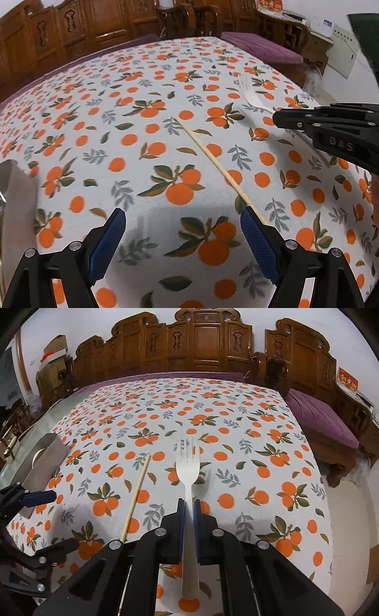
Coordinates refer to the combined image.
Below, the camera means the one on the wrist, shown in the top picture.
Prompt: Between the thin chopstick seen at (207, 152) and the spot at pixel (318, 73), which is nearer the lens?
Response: The thin chopstick seen at (207, 152) is in front.

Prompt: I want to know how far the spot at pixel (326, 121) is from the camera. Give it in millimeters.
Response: Roughly 108 millimeters.

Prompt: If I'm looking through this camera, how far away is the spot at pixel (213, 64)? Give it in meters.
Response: The spot at pixel (213, 64) sits about 0.377 meters away.

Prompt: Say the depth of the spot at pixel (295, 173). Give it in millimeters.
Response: It's 187 millimeters away.

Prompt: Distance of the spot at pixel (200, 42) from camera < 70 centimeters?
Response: yes

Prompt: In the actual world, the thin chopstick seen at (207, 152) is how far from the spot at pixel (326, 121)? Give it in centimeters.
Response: It comes to 13.6 centimeters.

